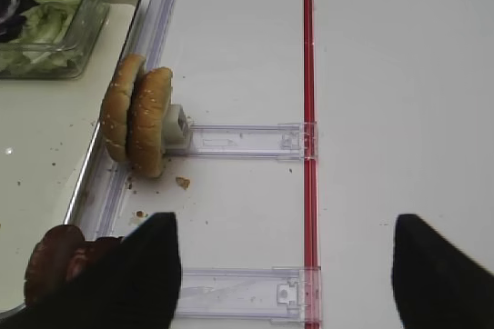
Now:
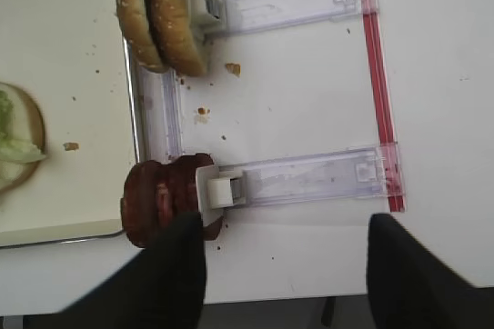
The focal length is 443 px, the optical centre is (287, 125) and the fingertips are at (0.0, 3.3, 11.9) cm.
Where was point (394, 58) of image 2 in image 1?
[326, 198]
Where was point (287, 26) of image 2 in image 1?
[240, 158]
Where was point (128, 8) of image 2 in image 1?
[118, 88]
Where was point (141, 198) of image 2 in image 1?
[57, 251]
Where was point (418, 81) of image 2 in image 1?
[345, 219]
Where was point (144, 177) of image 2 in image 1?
[67, 235]
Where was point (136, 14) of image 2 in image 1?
[122, 94]
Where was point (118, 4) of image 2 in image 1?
[110, 85]
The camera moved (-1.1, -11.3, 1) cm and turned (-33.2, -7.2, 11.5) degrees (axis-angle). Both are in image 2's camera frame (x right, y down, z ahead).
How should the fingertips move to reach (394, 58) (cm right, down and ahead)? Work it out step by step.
Match in image 1: (326, 198)
Lens distortion: small
Corrected for the turn = (326, 198) rotated by (33.2, 7.2, -11.5) degrees = (377, -88)
Disparity in y = -88 - 58 = -146 px
Pixels from centre = -88 - 125 = -213 px
Depth = (focal length × move down - pixels from centre × move ahead) / disparity = (443 × (-11.3) - (-213) × 1) / (-146) = (-5005.9 - (-213)) / (-146) = -4792.9 / (-146) = 32.8 cm
Right of the camera = (x - centre x) × depth / focal length = (394 - 287) × 32.8 / 443 = 7.9 cm
Down from the camera = (y - centre y) × depth / focal length = (58 - 125) × 32.8 / 443 = -5.0 cm
From the fingertips = (right, down, depth) - fingertips = (7.9, -5.0, 32.8) - (0.0, 3.3, 11.9) = (7.9, -8.3, 20.9) cm
Is that point where the fingertips would close? no
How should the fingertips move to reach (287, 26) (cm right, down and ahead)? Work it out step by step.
Match in image 1: (240, 158)
Lens distortion: small
Corrected for the turn = (240, 158) rotated by (33.2, 7.2, -11.5) degrees = (274, -113)
Disparity in y = -113 - 26 = -139 px
Pixels from centre = -113 - 125 = -238 px
Depth = (focal length × move down - pixels from centre × move ahead) / disparity = (443 × (-11.3) - (-238) × 1) / (-139) = (-5005.9 - (-238)) / (-139) = -4767.9 / (-139) = 34.3 cm
Right of the camera = (x - centre x) × depth / focal length = (287 - 287) × 34.3 / 443 = 0.0 cm
Down from the camera = (y - centre y) × depth / focal length = (26 - 125) × 34.3 / 443 = -7.7 cm
From the fingertips = (right, down, depth) - fingertips = (0.0, -7.7, 34.3) - (0.0, 3.3, 11.9) = (0.0, -11.0, 22.4) cm
Is that point where the fingertips would close? no
